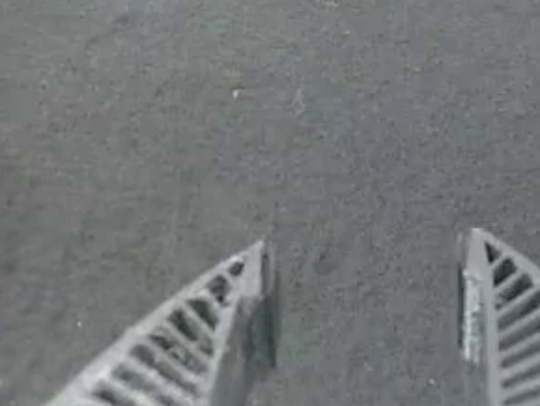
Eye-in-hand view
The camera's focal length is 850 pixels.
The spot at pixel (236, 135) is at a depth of 26.9cm.
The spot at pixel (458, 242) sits 22.3cm from the camera.
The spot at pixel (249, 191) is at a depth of 25.4cm.
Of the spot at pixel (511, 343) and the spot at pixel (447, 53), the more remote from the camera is the spot at pixel (447, 53).
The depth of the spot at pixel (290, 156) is 26.1cm.
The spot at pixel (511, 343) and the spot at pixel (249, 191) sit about 14.8cm from each other.
